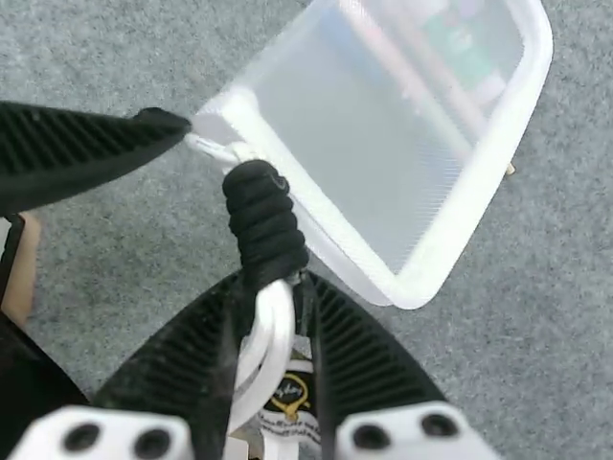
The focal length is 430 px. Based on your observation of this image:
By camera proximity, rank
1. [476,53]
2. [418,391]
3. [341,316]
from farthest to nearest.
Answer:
[476,53], [341,316], [418,391]

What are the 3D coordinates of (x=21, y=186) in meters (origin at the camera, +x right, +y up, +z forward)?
(-0.059, 0.008, 0.093)

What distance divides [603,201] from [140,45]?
0.307 m

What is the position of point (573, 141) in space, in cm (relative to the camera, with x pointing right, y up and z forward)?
(17.4, 5.3, 27.9)

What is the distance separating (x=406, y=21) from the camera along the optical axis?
0.258 metres

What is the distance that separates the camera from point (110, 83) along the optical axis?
25.6cm

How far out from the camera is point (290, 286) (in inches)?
4.87

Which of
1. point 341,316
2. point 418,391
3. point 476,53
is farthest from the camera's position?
point 476,53

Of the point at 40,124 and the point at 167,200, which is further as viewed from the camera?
the point at 167,200

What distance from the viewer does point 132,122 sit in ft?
0.375

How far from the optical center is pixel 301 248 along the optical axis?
0.396ft

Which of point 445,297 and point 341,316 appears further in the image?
point 445,297

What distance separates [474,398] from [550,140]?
0.177 meters

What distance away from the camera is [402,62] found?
0.255 meters

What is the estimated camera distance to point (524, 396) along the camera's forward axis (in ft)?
0.979

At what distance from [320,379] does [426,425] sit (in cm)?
2.4

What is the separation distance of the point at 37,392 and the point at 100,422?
9.51 inches

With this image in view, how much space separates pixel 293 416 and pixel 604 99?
28.2 cm

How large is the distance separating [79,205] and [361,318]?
21.3 cm

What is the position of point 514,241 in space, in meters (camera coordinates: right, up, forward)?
(0.140, -0.011, 0.285)

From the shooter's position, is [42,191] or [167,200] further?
[167,200]

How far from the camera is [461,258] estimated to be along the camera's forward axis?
0.933 feet

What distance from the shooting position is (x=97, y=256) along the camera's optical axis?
266 millimetres
